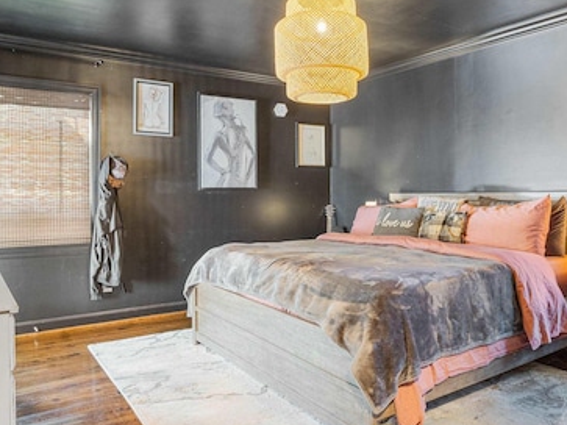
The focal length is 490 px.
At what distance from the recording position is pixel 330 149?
6246 millimetres

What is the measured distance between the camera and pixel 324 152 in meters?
6.20

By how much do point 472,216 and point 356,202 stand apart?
2212 millimetres

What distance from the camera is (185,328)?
4676 millimetres

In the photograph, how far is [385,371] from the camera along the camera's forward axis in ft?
7.22

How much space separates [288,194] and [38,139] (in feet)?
8.82

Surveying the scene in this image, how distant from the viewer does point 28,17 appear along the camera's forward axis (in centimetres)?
396

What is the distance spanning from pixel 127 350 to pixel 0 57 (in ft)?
9.07

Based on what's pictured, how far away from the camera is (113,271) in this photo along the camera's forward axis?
476cm

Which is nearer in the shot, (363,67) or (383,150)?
(363,67)

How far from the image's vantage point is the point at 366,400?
222 centimetres

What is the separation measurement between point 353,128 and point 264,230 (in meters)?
1.64

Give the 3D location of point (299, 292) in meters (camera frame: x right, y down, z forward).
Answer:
(0.09, 0.45, 2.77)

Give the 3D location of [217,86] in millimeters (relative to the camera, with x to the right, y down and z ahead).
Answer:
(-717, -1401, 5491)

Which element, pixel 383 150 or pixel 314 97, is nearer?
pixel 314 97

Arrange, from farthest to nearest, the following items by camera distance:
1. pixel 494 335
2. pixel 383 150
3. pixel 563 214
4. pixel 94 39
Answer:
pixel 383 150
pixel 94 39
pixel 563 214
pixel 494 335

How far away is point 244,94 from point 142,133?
4.13ft

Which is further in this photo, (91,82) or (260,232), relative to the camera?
(260,232)

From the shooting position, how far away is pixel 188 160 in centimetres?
534

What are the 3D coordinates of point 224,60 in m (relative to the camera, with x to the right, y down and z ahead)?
(-0.61, -1.59, 5.14)

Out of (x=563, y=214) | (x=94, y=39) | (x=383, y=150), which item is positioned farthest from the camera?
(x=383, y=150)

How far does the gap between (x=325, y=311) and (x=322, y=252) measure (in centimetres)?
106

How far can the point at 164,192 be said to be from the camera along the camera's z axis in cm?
522
